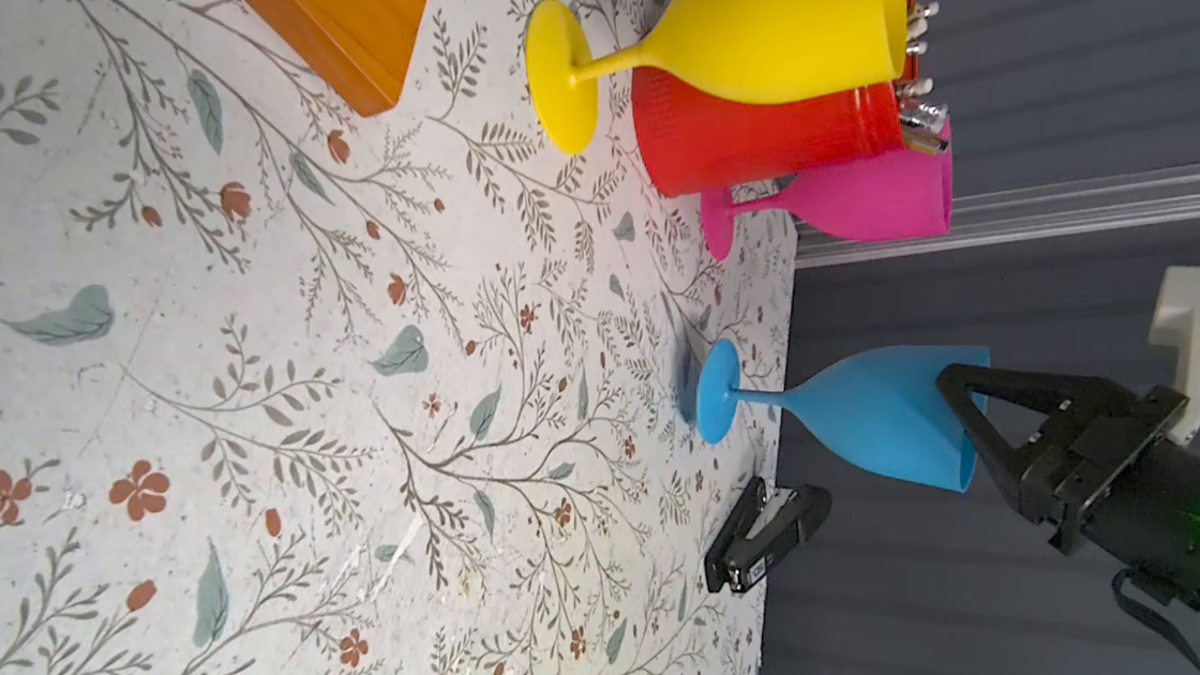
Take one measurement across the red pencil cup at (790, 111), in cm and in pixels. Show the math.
Physical span: about 15.2 cm
Edges: (637, 134), (895, 97)
Span in pixels = sqrt((895 - 637)^2 + (134 - 97)^2) = 261 px
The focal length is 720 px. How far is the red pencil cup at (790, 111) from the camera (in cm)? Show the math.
Distance from the camera = focal length * physical span / span in pixels = 720 * 15.2 / 261 = 41.9 cm
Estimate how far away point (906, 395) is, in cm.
43.7
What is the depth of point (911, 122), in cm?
45.6
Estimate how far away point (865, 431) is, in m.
0.454
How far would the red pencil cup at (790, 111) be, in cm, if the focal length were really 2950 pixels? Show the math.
Distance from the camera = focal length * physical span / span in pixels = 2950 * 15.2 / 261 = 171.8 cm
